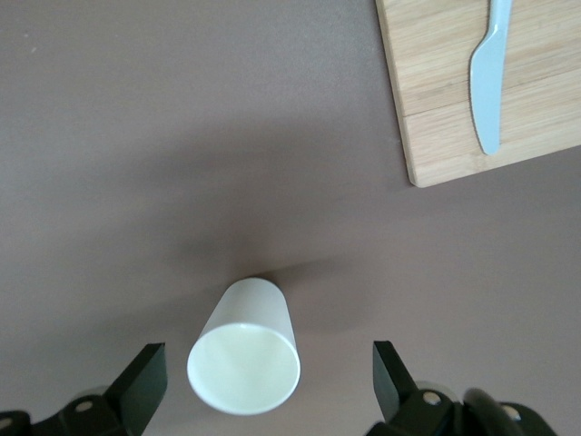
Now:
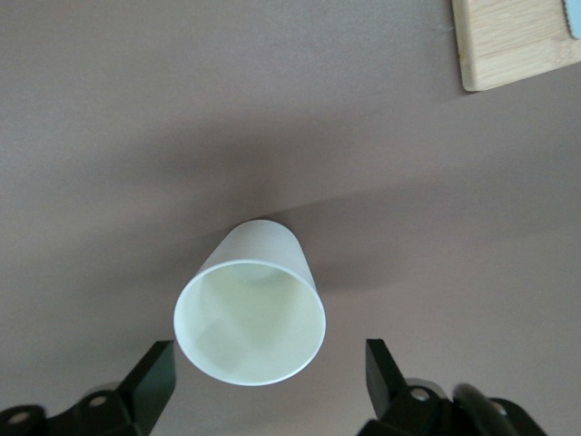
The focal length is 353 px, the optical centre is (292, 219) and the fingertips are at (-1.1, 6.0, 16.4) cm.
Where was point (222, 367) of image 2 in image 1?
[220, 398]
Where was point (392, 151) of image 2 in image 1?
[357, 227]
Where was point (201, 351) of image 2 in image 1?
[204, 385]
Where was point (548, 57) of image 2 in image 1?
[469, 166]
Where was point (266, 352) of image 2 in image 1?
[255, 388]
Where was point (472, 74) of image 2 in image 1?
[414, 175]
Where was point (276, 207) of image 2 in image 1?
[266, 268]
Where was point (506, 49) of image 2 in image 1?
[437, 160]
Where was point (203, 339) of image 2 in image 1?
[206, 376]
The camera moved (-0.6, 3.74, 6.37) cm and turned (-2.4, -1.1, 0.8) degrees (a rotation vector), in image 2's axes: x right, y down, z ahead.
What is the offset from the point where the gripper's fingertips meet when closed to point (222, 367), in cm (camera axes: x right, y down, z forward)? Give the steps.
Same point in image 1: (220, 398)
Lens distortion: small, but the point shifts too little to triangulate reliably
Depth: about 19.3 cm
Right of the camera = (x - centre x) * depth / focal length = (222 - 292) * 19.3 / 353 = -3.8 cm
Down from the camera = (y - centre y) * depth / focal length = (367 - 219) * 19.3 / 353 = 8.1 cm
From the fingertips = (right, down, depth) - fingertips = (-3.8, 8.1, 19.3) - (-1.1, 6.0, 16.4) = (-2.7, 2.1, 2.9) cm
Would the fingertips close on that exact spot? no
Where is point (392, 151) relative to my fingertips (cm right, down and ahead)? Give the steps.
Same point in image 1: (357, 227)
Lens distortion: small
Without the rotation = (357, 227) rotated by (2.4, 1.1, -0.8) degrees = (364, 211)
Shift in y = 211 - 151 = 60 px
Pixels from centre = 211 - 219 = -8 px
Depth = (focal length * move down - pixels from centre * move ahead) / shift = (353 * 3.74 - (-8) * 6.37) / 60 = (1320.22 - (-50.96)) / 60 = 1371.18 / 60 = 22.9 cm
Right of the camera = (x - centre x) * depth / focal length = (392 - 292) * 22.9 / 353 = 6.5 cm
Down from the camera = (y - centre y) * depth / focal length = (151 - 219) * 22.9 / 353 = -4.4 cm
From the fingertips = (right, down, depth) - fingertips = (6.5, -4.4, 22.9) - (-1.1, 6.0, 16.4) = (7.6, -10.4, 6.5) cm
Would the fingertips close on that exact spot? no
